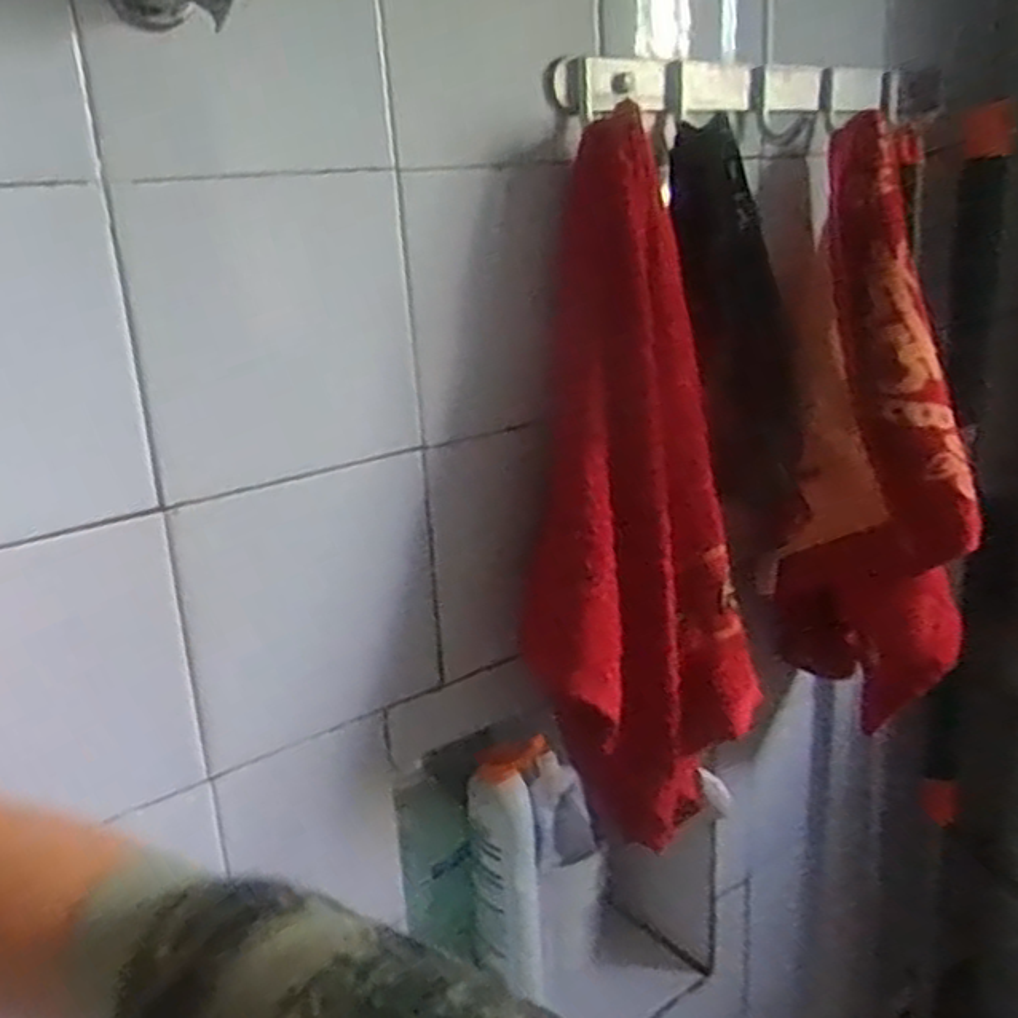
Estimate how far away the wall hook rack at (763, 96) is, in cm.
70.4
